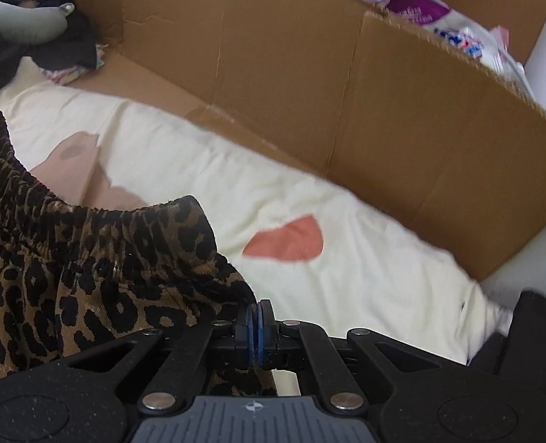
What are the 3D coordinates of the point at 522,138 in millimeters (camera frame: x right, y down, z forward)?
(201, -68, 193)

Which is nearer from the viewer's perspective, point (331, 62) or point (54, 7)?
point (331, 62)

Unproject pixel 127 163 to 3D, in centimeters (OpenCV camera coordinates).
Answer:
(-16.6, -6.8, 33.7)

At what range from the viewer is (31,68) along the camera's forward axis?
1.301ft

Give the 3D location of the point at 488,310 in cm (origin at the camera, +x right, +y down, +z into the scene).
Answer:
(23.8, 9.4, 28.3)

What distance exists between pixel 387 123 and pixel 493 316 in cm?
23.7

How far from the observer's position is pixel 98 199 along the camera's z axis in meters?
0.298

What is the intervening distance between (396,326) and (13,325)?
300mm

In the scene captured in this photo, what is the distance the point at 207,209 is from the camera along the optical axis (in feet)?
1.045

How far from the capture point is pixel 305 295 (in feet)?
0.901

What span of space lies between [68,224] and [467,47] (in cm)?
38.1

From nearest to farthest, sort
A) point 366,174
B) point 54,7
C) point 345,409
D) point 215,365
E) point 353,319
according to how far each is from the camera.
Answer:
point 345,409 < point 215,365 < point 353,319 < point 366,174 < point 54,7

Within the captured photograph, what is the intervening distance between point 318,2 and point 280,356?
0.314m

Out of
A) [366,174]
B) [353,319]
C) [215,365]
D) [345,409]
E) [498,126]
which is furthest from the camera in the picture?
[366,174]

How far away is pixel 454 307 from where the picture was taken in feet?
0.888

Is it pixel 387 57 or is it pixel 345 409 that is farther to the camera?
pixel 387 57

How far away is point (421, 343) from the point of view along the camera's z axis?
0.826 feet

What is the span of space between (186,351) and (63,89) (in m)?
0.537

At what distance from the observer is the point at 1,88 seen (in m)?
0.356

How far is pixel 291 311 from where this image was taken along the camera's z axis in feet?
0.865

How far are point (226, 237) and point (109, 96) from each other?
0.998ft

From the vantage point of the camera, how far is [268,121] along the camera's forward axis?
395 millimetres

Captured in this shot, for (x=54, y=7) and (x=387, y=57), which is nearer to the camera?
(x=387, y=57)
